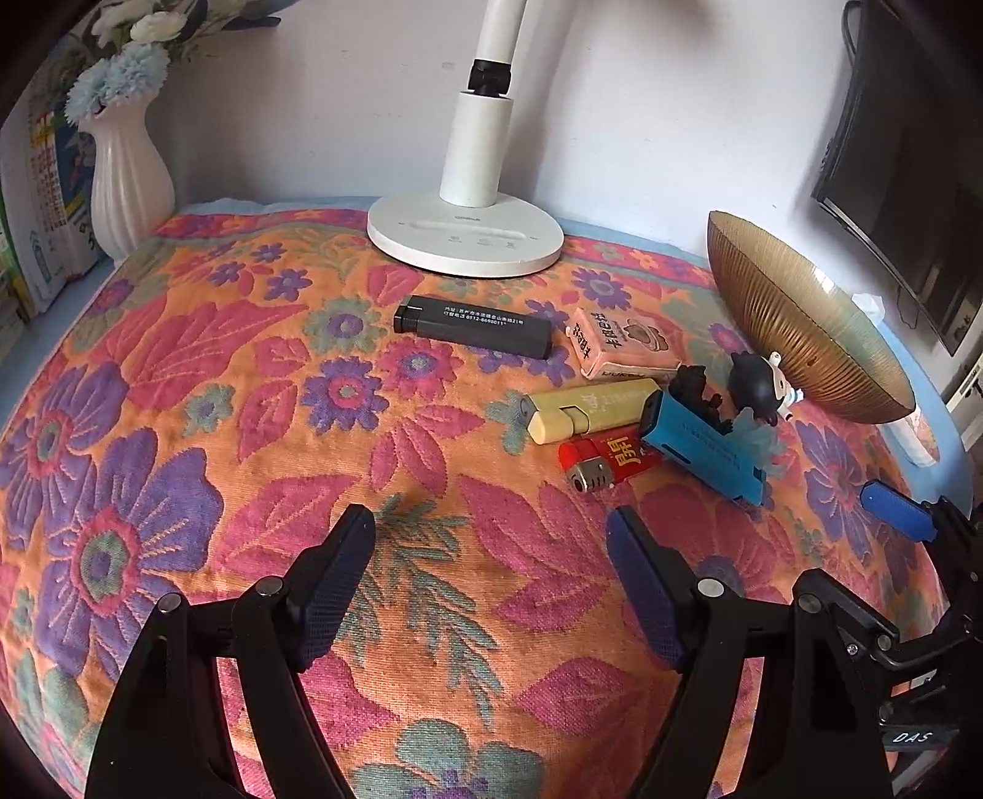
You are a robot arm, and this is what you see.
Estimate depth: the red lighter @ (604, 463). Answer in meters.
0.145

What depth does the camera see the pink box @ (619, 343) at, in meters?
0.185

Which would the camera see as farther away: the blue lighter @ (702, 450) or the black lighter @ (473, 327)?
black lighter

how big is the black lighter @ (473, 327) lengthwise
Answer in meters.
0.081

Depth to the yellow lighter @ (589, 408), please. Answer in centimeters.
16.1

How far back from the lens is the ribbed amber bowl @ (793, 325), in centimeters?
17.7

